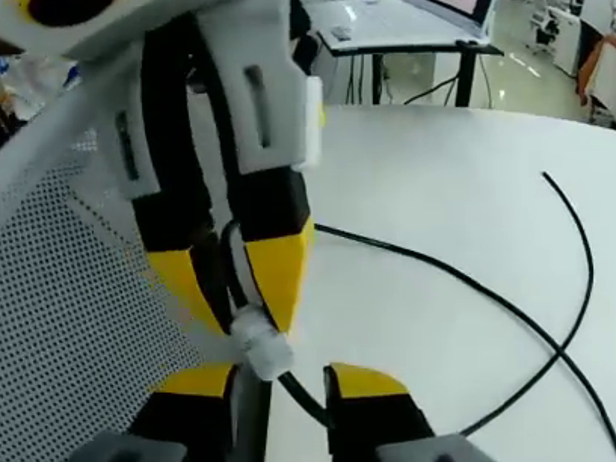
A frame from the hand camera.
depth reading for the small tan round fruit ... small tan round fruit not visible
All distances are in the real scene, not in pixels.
Distance (the point at x=488, y=274, the point at x=459, y=367) ... 11 centimetres
gland position in the image ... x=260, y=348
